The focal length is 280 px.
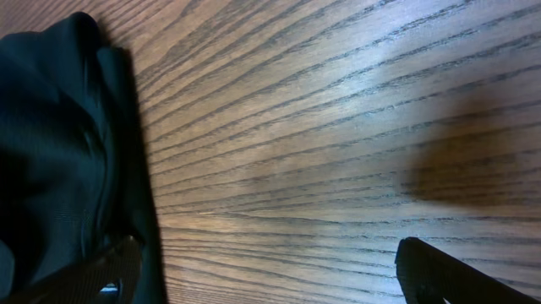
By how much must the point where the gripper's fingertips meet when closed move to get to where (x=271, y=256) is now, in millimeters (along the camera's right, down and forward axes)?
(2, 25, 61)

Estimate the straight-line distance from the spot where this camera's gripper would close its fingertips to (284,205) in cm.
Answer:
5.1

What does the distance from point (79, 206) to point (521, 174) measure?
10.36 inches

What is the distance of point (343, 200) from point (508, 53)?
0.266ft

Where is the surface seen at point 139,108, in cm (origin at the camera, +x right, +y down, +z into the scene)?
(-8.5, -2.8, 18.1)

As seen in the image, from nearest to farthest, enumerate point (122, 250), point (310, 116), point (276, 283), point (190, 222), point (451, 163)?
point (122, 250) → point (451, 163) → point (310, 116) → point (276, 283) → point (190, 222)

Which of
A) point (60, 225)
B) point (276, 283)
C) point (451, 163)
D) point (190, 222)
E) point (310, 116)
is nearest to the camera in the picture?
point (451, 163)

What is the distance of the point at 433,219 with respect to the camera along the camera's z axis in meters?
0.113

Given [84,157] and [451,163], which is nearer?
[451,163]

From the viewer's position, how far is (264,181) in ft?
0.483

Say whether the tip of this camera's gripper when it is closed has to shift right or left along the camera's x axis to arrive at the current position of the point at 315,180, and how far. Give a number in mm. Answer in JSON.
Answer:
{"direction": "right", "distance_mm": 23}

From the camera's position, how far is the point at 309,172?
0.134m

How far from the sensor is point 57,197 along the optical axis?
0.218m

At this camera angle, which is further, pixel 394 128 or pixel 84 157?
pixel 84 157

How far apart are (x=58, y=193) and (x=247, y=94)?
0.185 meters

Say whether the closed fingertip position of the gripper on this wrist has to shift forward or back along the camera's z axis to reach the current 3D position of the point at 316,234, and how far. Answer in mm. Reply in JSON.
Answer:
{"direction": "forward", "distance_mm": 45}

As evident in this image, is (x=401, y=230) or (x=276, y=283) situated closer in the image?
(x=401, y=230)

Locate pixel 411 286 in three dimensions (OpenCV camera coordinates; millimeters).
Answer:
(46, 43, 86)

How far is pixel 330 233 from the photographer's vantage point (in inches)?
5.35

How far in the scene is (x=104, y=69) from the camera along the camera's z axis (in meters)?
0.177

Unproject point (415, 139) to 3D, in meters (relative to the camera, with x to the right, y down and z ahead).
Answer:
(0.059, -0.004, 0.109)

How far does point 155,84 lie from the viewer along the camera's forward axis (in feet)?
0.555

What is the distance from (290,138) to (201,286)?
13.0 centimetres

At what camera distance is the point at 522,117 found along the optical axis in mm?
92

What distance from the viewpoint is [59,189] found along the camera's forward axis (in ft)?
0.704

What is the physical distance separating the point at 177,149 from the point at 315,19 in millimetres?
111

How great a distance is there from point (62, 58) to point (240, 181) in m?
0.146
